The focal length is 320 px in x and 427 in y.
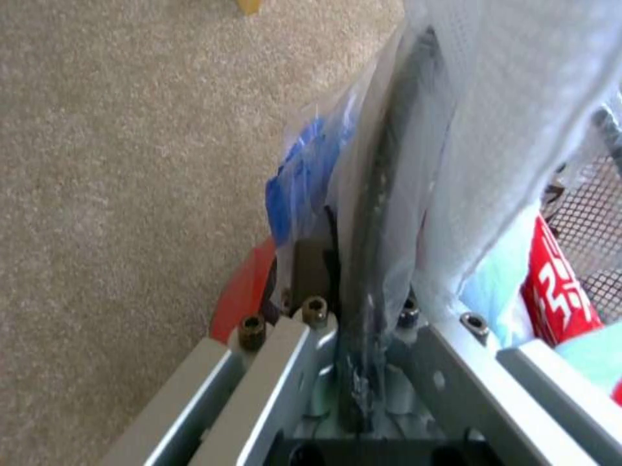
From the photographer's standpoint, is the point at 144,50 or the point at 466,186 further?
the point at 144,50

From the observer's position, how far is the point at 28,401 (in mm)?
259

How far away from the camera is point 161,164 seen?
0.353 m

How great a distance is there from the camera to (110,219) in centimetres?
31.8

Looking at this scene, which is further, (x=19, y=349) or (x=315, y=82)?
(x=315, y=82)

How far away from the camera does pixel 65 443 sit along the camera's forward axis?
26.2 centimetres

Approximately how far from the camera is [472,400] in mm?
69

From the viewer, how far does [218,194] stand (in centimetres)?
37.3

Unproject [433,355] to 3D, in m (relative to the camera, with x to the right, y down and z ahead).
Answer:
(0.032, 0.024, 0.082)

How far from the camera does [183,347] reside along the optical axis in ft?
1.043

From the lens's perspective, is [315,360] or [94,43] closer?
[315,360]

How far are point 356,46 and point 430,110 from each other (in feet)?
1.665

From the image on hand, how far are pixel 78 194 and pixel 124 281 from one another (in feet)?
0.258

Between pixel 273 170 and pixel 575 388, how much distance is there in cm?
37.1

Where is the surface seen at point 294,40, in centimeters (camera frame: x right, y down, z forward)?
(-2.4, -21.9, 48.6)

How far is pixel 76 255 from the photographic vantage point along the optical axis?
0.975 feet

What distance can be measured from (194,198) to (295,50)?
0.242 meters
